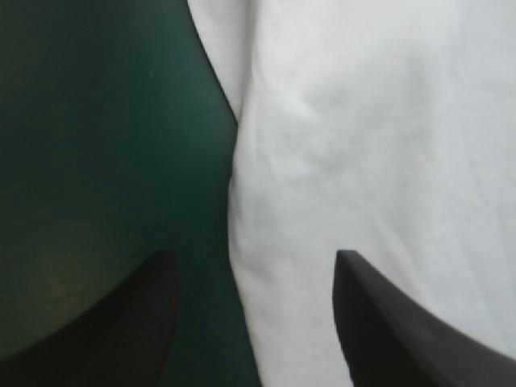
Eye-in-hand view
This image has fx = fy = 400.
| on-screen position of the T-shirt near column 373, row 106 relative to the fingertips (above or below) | Above. |
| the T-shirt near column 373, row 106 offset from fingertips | Right by 0.057 m / up by 0.033 m / forward by 0.092 m. |
